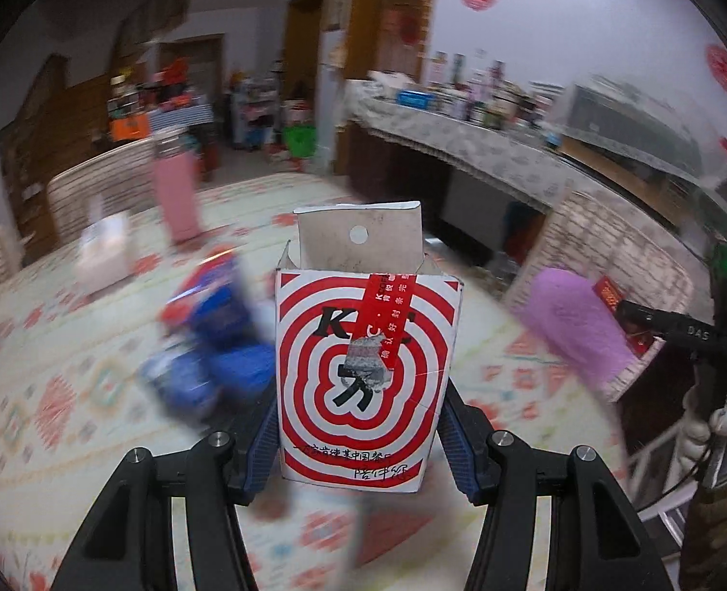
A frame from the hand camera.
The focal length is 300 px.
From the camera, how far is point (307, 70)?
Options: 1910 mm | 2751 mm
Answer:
2751 mm
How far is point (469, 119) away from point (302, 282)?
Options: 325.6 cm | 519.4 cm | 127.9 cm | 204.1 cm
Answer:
127.9 cm
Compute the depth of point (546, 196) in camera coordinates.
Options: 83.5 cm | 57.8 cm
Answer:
83.5 cm
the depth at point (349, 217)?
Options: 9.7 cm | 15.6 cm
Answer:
9.7 cm
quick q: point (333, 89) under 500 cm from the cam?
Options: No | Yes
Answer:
Yes
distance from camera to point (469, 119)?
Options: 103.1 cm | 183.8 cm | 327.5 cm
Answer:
103.1 cm
